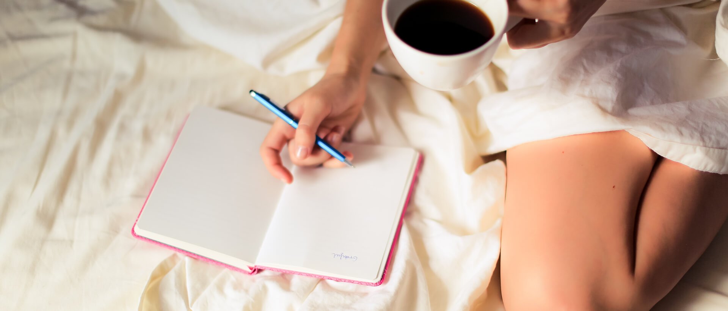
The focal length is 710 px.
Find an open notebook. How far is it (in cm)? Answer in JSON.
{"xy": [272, 210], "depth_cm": 75.5}
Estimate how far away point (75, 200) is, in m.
0.763
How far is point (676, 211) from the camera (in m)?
0.662
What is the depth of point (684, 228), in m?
0.662
